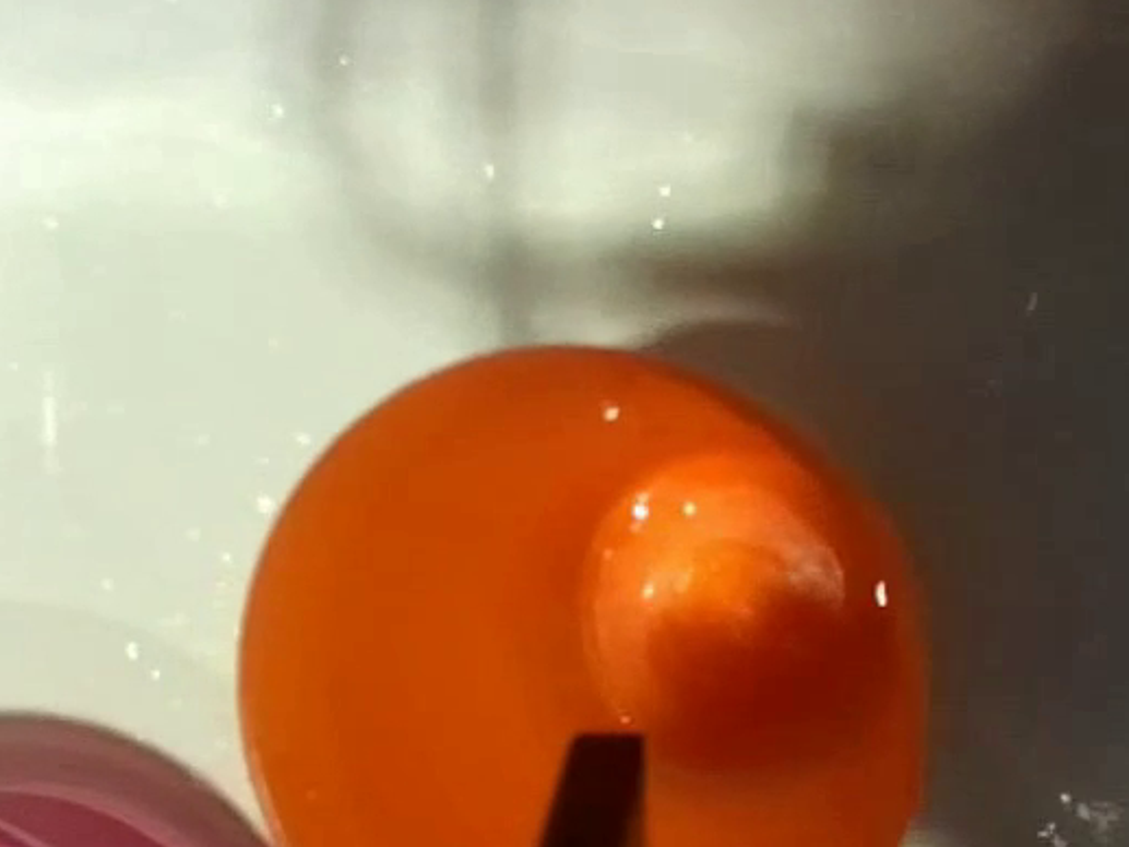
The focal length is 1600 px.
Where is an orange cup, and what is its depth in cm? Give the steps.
Position in the image: (540, 631)
Opposite edges: (252, 595), (922, 743)
Apparent size = √((922 - 252)² + (743 - 595)²) = 686 px
Physical size ≈ 7.7 cm
Distance from the camera = focal length × physical size / apparent size = 1600 × 7.7 / 686 = 18.0 cm
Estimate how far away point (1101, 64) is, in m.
0.23
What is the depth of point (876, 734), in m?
0.18
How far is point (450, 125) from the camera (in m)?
0.25
